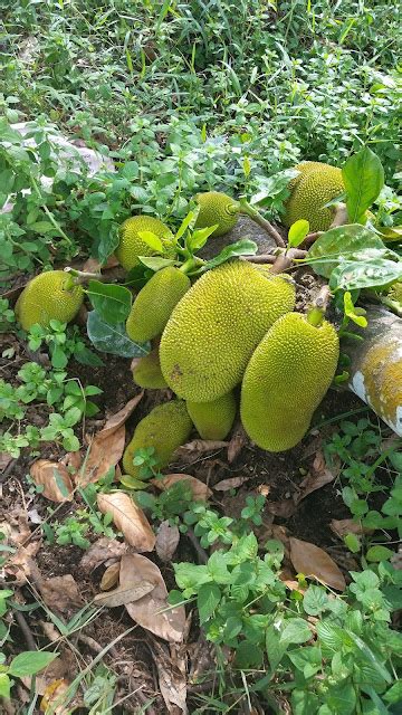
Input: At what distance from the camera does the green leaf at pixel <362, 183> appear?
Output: Close to 1759 millimeters.
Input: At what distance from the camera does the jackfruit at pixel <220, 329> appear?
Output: Close to 1713 millimeters.
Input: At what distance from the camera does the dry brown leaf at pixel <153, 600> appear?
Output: Close to 1733 millimeters.
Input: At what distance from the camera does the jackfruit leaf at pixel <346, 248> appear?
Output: Close to 1758 millimeters.
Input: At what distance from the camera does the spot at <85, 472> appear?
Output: Close to 1909 millimeters.
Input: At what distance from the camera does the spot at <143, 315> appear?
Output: Close to 1810 millimeters.
